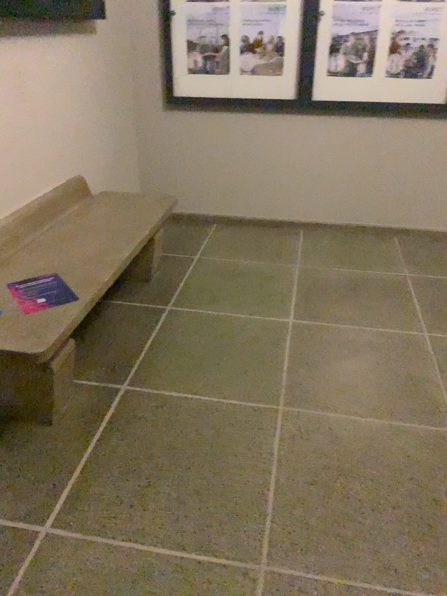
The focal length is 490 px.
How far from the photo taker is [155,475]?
5.64 feet

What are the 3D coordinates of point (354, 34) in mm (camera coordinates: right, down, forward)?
(837, -1636, 3156)

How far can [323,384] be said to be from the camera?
7.09 feet

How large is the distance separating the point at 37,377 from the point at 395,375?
1.52 metres

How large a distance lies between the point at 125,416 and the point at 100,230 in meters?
0.99

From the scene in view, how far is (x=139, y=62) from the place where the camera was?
348 centimetres

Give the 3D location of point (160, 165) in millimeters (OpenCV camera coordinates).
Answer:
(-477, -972, 3812)

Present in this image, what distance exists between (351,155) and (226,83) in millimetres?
1016

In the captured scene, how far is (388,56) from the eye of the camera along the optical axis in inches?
125

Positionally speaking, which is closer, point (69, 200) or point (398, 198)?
point (69, 200)

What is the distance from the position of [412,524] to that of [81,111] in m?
2.59

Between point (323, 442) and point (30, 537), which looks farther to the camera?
point (323, 442)

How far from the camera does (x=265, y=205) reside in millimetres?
3795

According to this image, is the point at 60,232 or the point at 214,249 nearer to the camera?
the point at 60,232

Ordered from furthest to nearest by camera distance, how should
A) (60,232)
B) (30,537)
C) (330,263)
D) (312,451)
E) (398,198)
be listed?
(398,198) → (330,263) → (60,232) → (312,451) → (30,537)

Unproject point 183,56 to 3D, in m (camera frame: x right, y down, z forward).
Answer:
(-0.27, -1.62, 3.40)

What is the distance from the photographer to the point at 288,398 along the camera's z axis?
6.83ft

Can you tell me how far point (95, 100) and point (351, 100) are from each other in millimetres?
1674

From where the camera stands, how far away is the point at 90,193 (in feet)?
9.82

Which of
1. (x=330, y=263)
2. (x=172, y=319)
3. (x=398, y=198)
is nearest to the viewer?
(x=172, y=319)

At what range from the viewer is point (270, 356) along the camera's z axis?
234 centimetres

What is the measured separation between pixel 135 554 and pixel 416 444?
3.55 feet

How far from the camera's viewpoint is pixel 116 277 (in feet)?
7.66
